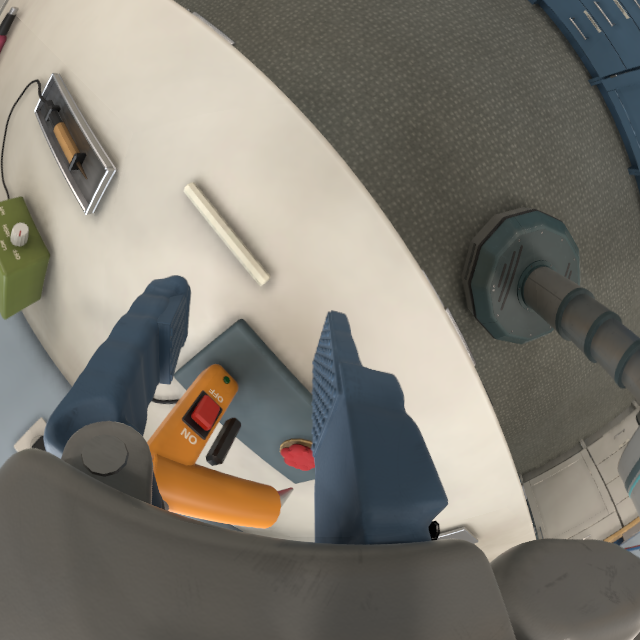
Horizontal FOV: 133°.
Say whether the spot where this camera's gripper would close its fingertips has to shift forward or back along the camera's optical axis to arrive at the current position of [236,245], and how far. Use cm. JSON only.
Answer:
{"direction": "forward", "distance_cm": 4.8}

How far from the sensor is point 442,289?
1.042m

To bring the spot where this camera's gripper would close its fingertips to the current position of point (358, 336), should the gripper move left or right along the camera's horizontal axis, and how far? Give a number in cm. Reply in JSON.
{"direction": "right", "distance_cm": 3.2}

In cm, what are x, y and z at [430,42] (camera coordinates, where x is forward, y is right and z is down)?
(60.2, 41.6, -104.5)

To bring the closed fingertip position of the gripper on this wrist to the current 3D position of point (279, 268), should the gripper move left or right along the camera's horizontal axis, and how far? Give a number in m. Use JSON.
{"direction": "left", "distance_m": 0.030}

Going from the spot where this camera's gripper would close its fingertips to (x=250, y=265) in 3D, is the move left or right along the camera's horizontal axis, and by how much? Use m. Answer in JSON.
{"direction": "left", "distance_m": 0.051}

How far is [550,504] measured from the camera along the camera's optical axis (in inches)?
43.98

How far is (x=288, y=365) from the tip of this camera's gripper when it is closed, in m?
0.109

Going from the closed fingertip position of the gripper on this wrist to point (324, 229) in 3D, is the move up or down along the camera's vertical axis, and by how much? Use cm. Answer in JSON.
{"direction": "up", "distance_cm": 7.3}

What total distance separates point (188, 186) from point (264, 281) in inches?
3.79

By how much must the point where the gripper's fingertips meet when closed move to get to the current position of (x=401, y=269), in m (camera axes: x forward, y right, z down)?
(0.047, 0.059, -0.045)

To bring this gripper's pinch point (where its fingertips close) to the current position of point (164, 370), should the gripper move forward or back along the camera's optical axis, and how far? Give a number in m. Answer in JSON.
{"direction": "back", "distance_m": 0.051}

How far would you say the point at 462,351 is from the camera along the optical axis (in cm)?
21.2

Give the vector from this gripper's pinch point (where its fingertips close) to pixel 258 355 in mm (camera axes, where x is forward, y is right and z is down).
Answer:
(86, -52, 21)

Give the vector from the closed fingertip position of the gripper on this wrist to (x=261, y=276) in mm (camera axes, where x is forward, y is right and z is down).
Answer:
(56, -43, -41)

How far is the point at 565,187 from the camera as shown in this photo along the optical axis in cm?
73.5

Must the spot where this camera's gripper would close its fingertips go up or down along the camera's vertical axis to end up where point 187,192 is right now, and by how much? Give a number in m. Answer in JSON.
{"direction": "up", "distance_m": 0.106}

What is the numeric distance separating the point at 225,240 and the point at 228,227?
0.010 meters

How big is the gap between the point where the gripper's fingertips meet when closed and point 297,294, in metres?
0.076
